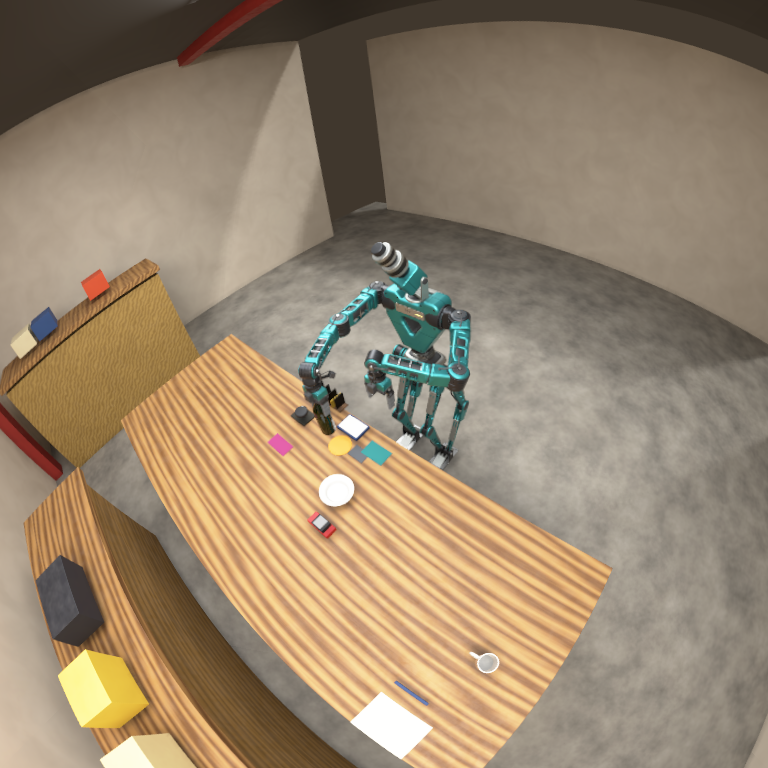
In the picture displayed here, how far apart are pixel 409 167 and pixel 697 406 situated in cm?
526.8

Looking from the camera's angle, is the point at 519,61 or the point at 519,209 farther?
the point at 519,209

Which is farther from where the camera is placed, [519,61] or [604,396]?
[519,61]

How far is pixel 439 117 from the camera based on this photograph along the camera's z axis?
13.496ft

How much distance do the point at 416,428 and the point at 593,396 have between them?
4.901 ft

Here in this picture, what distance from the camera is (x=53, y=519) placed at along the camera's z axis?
121.6 centimetres

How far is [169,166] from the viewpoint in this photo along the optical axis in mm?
2889

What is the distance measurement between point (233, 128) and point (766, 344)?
7.325 m

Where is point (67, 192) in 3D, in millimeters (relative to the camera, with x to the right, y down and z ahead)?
(-3163, -1914, 2129)

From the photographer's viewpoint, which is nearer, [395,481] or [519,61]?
[395,481]

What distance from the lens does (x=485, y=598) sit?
41.55 inches

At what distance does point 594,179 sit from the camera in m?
3.354

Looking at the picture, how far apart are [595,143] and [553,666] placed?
15.989 feet

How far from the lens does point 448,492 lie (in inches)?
54.14

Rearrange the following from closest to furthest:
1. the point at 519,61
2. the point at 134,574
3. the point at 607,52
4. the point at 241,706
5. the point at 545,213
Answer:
the point at 241,706 < the point at 134,574 < the point at 607,52 < the point at 519,61 < the point at 545,213

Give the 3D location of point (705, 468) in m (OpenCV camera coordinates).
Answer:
(2.502, 0.658, 1.881)

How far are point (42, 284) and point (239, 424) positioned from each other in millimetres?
3077

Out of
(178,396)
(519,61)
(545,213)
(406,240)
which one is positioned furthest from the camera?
(406,240)

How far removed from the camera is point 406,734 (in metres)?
0.735

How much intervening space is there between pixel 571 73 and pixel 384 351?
159.87 inches

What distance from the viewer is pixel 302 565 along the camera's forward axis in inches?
47.76

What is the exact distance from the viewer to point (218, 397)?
6.256 ft

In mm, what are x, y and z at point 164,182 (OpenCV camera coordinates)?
(-2442, -2241, 2945)
